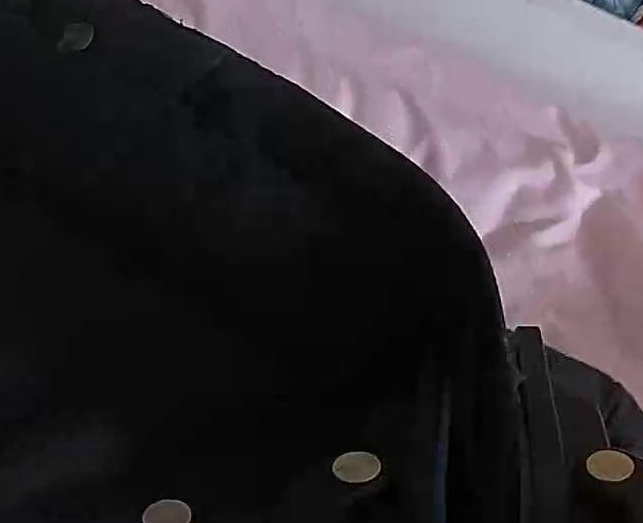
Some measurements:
Q1. Say whether the spot at x=547, y=306 sits closer to the lens than the spot at x=403, y=6 does. Return a boolean.
A1. true

Q2. Which one is closer up, the spot at x=389, y=470 or the spot at x=599, y=68?
A2. spot at x=389, y=470

Q3. Depth to the spot at x=544, y=391, please. In centimetres, please. Just the number.
A3. 8.9

Q4. Who's farther from the camera here, the spot at x=442, y=2 or the spot at x=461, y=110?
A4. spot at x=442, y=2

Q5. Any idea how far the spot at x=547, y=306 is from the spot at x=599, y=68 in centimetres? Just the number.
A5. 24.3

